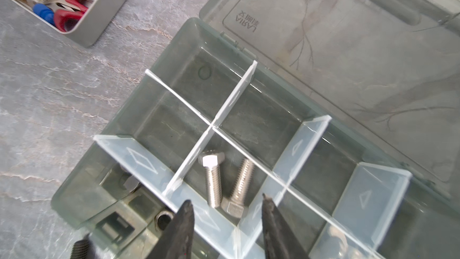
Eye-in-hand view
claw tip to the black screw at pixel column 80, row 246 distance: 18.2 cm
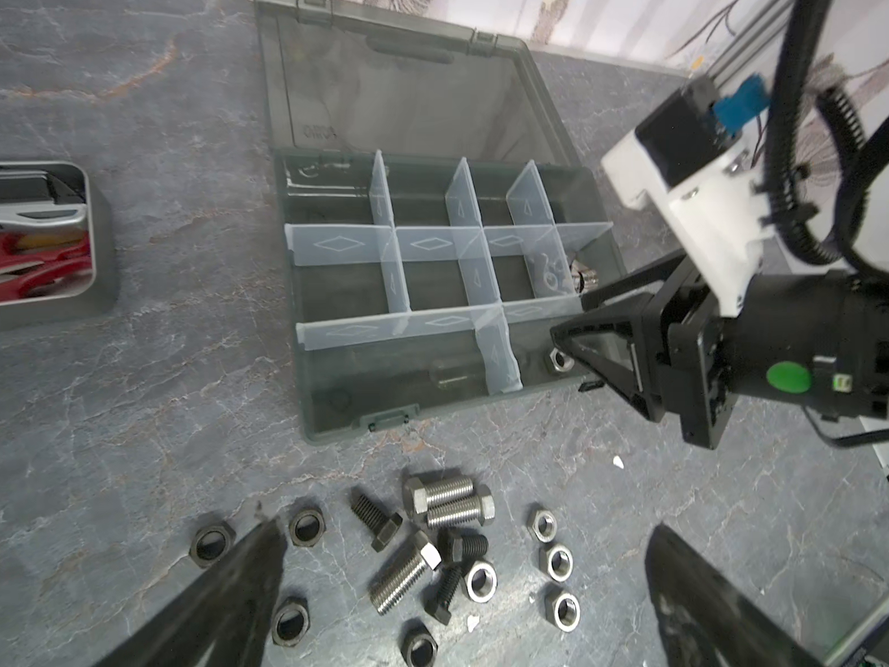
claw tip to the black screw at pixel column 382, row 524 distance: 18.2 cm
